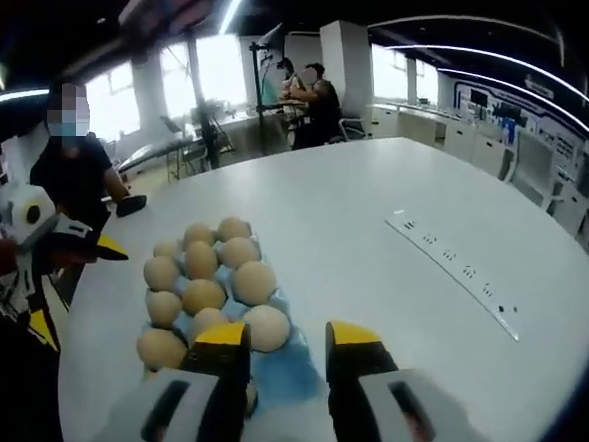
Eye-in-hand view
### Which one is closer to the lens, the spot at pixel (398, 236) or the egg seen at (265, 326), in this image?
Closer: the egg seen at (265, 326)

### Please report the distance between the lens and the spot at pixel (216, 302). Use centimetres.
I'd estimate 16.3 cm.

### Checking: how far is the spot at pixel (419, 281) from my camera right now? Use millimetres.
That's 218 mm.

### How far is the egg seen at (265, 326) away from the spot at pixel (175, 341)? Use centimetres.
Roughly 8.0 cm.

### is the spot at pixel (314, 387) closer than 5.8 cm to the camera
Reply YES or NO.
NO

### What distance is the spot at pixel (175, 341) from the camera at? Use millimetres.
The camera is 133 mm from the spot at pixel (175, 341).

